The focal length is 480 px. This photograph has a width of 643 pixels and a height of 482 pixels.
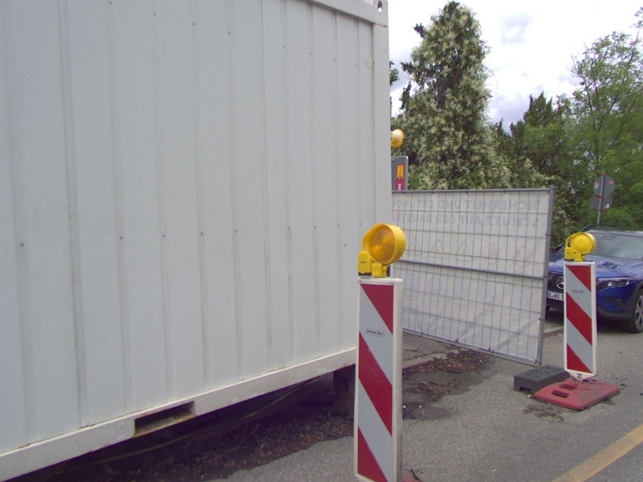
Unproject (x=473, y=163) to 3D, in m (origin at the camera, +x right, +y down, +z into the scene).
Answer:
(4.72, -2.30, 14.69)

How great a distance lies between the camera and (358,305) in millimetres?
6971

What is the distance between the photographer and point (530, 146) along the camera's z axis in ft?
68.6

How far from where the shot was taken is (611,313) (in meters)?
7.43

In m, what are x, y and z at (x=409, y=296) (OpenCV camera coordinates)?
(1.17, 0.71, 6.32)

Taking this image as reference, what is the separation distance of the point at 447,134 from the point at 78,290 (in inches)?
548

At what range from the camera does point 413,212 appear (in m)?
6.30

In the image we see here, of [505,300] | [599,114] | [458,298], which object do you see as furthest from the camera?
[599,114]

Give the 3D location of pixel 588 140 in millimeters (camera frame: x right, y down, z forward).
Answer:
(10297, -3709, 18280)

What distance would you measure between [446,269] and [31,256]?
15.2ft

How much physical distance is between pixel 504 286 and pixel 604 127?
1613 cm

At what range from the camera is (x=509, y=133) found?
23.2 m

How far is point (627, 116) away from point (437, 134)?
325 inches

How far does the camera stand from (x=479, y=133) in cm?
1511

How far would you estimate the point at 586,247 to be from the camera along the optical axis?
387 inches

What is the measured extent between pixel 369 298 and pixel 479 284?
1.76 m

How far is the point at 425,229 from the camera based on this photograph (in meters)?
6.15

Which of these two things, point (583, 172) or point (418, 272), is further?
point (583, 172)

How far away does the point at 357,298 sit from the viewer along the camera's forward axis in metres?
6.98

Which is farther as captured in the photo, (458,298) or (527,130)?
(527,130)

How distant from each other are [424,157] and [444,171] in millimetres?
1477

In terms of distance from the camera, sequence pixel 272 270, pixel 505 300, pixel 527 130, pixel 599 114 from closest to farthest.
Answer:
pixel 272 270 < pixel 505 300 < pixel 599 114 < pixel 527 130

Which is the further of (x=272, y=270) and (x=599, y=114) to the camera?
(x=599, y=114)
